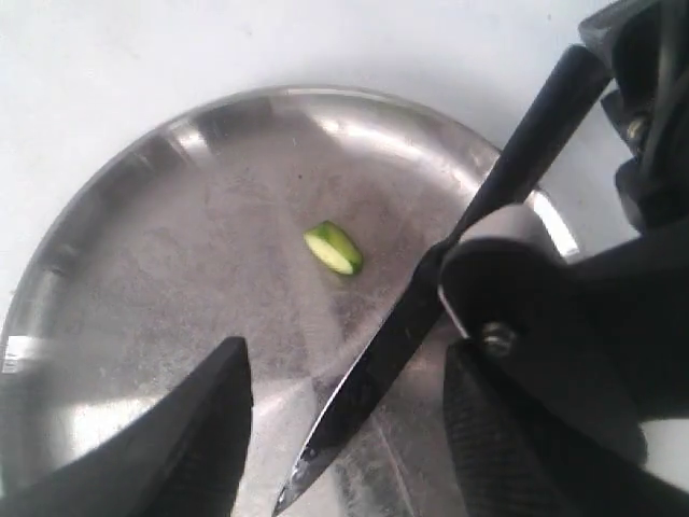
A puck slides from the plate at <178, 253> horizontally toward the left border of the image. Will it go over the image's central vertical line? no
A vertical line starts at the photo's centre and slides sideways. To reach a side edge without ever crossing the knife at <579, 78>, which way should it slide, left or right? left
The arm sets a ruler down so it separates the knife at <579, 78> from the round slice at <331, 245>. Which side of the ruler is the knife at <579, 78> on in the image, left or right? right
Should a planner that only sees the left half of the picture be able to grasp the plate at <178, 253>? yes
